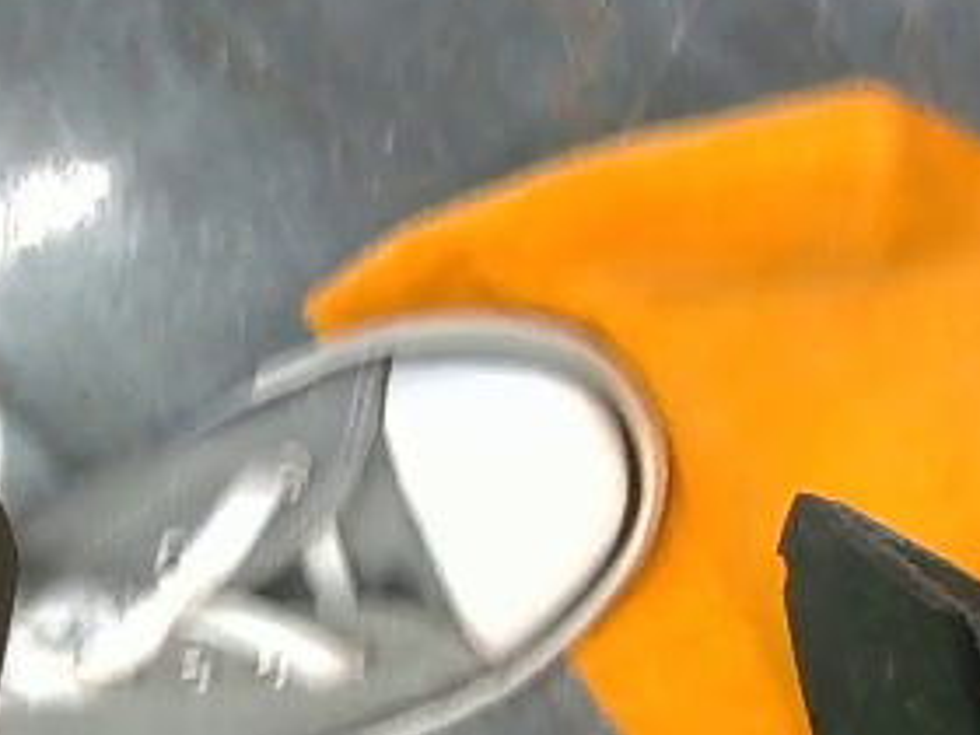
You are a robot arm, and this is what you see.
At what distance from the camera does the white toe cap appear? Measure in inches. No need to be exact.
=> 12
Does a 4 in opening suffice to grasp the white toe cap across its width? (yes/no)
=> Yes.
i need the depth for the shoe at pixel (414, 509)
Measure in inches. No need to be exact.
=> 12
